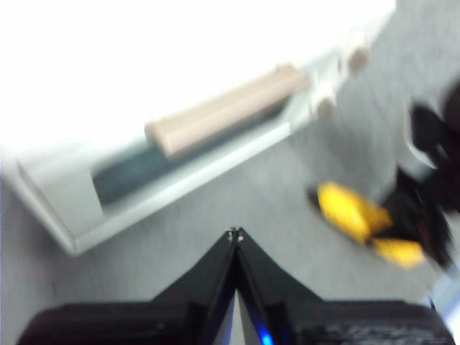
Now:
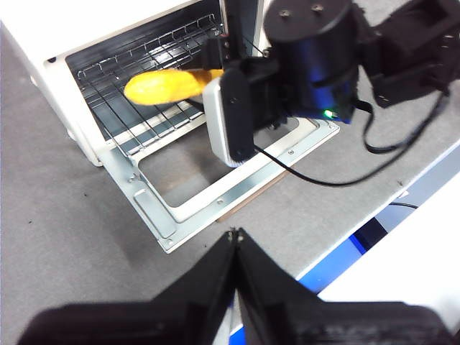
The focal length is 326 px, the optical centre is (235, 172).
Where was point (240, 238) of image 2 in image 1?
on the gripper
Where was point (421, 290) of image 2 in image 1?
out of view
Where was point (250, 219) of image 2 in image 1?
hidden
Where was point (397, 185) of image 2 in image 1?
[425, 290]
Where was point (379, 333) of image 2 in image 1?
on the gripper
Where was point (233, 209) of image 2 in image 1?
hidden
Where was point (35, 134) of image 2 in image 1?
out of view
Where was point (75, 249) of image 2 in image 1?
out of view
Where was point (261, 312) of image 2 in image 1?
on the gripper
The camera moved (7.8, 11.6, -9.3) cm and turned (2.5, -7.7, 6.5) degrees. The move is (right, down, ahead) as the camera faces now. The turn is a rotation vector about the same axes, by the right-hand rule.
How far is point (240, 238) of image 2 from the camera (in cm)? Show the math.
Match in image 1: it moves with the camera, so can't triangulate
Estimated depth ~ 11.7 cm
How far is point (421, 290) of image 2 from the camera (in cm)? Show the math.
Match in image 1: out of view, so can't triangulate
Estimated depth ~ 39.3 cm
